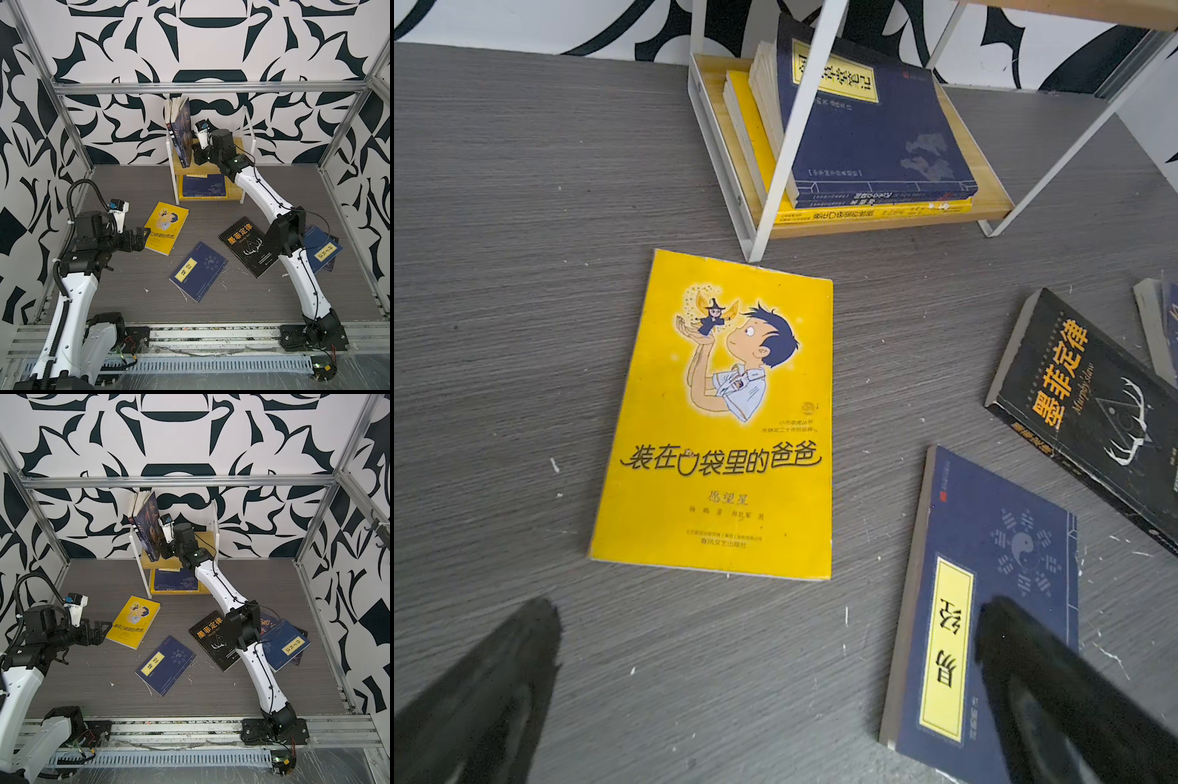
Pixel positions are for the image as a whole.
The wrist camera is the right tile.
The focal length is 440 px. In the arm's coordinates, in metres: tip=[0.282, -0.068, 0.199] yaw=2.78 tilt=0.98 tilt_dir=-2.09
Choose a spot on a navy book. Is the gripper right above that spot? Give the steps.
Navy book: pixel (997, 542)
Going straight down, the gripper lands at: (685, 629)
Error right in the picture ≈ 0.224 m
Error up in the picture ≈ 0.050 m
Picture right, in the arm's axes = (cos(yaw), sin(yaw)) = (cos(2.78), sin(2.78)) = (-0.935, 0.354)
Picture up, in the arm's axes = (-sin(yaw), cos(yaw)) = (-0.354, -0.935)
Move = error right × picture right + error up × picture up = 0.224 × (-0.935, 0.354) + 0.050 × (-0.354, -0.935) = (-0.227, 0.033) m
New position = tip + move = (0.282, -0.068) + (-0.227, 0.033) = (0.055, -0.035) m
Length of the move = √((-0.227)² + 0.033²) = 0.229 m
Lined up (within 0.02 m)? 0.229 ≥ 0.02, so no
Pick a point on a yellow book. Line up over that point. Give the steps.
Yellow book: pixel (718, 421)
Going straight down, the gripper lands at: (685, 629)
Error right in the picture ≈ 0.013 m
Error up in the picture ≈ 0.117 m
Picture right, in the arm's axes = (cos(yaw), sin(yaw)) = (cos(2.78), sin(2.78)) = (-0.935, 0.354)
Picture up, in the arm's axes = (-sin(yaw), cos(yaw)) = (-0.354, -0.935)
Move = error right × picture right + error up × picture up = 0.013 × (-0.935, 0.354) + 0.117 × (-0.354, -0.935) = (-0.054, -0.105) m
New position = tip + move = (0.282, -0.068) + (-0.054, -0.105) = (0.228, -0.173) m
Length of the move = √((-0.054)² + (-0.105)²) = 0.118 m
Lined up already (within 0.02 m)? 0.118 ≥ 0.02, so no
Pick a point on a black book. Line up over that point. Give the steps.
Black book: pixel (1105, 421)
Going straight down, the gripper lands at: (685, 629)
Error right in the picture ≈ 0.360 m
Error up in the picture ≈ 0.150 m
Picture right, in the arm's axes = (cos(yaw), sin(yaw)) = (cos(2.78), sin(2.78)) = (-0.935, 0.354)
Picture up, in the arm's axes = (-sin(yaw), cos(yaw)) = (-0.354, -0.935)
Move = error right × picture right + error up × picture up = 0.360 × (-0.935, 0.354) + 0.150 × (-0.354, -0.935) = (-0.390, -0.013) m
New position = tip + move = (0.282, -0.068) + (-0.390, -0.013) = (-0.108, -0.081) m
Length of the move = √((-0.390)² + (-0.013)²) = 0.390 m
Lined up already (within 0.02 m)? 0.390 ≥ 0.02, so no
